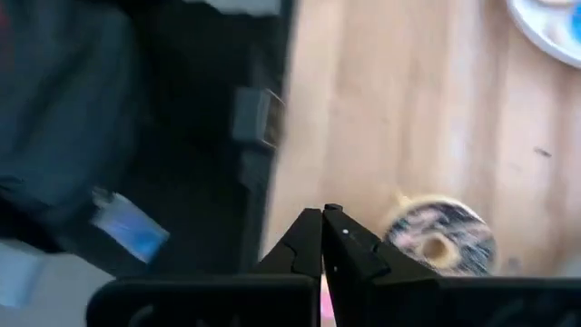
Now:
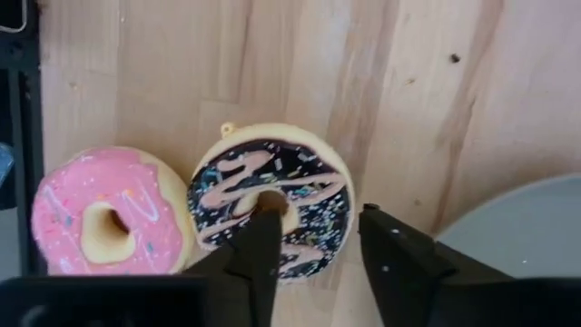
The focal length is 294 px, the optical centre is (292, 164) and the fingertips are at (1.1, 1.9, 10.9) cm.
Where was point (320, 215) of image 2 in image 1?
[477, 252]
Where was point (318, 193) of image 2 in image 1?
[474, 237]
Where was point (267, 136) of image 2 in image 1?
[433, 201]
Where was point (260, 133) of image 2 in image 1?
[427, 198]
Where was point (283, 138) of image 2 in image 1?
[444, 202]
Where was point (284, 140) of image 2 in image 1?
[445, 203]
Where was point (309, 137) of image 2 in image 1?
[457, 202]
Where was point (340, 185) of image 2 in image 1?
[488, 233]
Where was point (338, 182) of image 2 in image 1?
[486, 230]
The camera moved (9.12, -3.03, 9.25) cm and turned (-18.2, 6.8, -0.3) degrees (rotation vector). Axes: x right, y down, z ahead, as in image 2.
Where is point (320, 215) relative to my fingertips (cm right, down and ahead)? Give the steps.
In image 1: (477, 252)
Lens distortion: small
With the camera's turn undone = (477, 252) rotated by (18.2, -6.8, 0.3) degrees = (425, 154)
Parallax in x = 425 - 320 = 105 px
Pixels from centre = 425 - 292 = 133 px
Depth = (focal length * move right - pixels from centre * move ahead) / parallax = (294 * 9.12 - 133 * 9.25) / 105 = (2681.28 - 1230.25) / 105 = 1451.03 / 105 = 13.8 cm
Right of the camera = (x - centre x) * depth / focal length = (320 - 292) * 13.8 / 294 = 1.3 cm
Down from the camera = (y - centre y) * depth / focal length = (215 - 164) * 13.8 / 294 = 2.4 cm
Offset = (right, down, depth) - fingertips = (1.3, 2.4, 13.8) - (1.1, 1.9, 10.9) = (0.2, 0.5, 2.9) cm
Would closing now pinch that exact spot? no
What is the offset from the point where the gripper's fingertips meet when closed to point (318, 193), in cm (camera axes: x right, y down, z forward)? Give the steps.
In image 1: (474, 237)
Lens distortion: small
With the camera's turn undone = (474, 237) rotated by (18.2, -6.8, 0.3) degrees = (425, 141)
Parallax in x = 425 - 318 = 107 px
Pixels from centre = 425 - 292 = 133 px
Depth = (focal length * move right - pixels from centre * move ahead) / parallax = (294 * 9.12 - 133 * 9.25) / 107 = (2681.28 - 1230.25) / 107 = 1451.03 / 107 = 13.6 cm
Right of the camera = (x - centre x) * depth / focal length = (318 - 292) * 13.6 / 294 = 1.2 cm
Down from the camera = (y - centre y) * depth / focal length = (193 - 164) * 13.6 / 294 = 1.3 cm
Offset = (right, down, depth) - fingertips = (1.2, 1.3, 13.6) - (1.1, 1.9, 10.9) = (0.1, -0.6, 2.7) cm
Would closing now pinch that exact spot? no
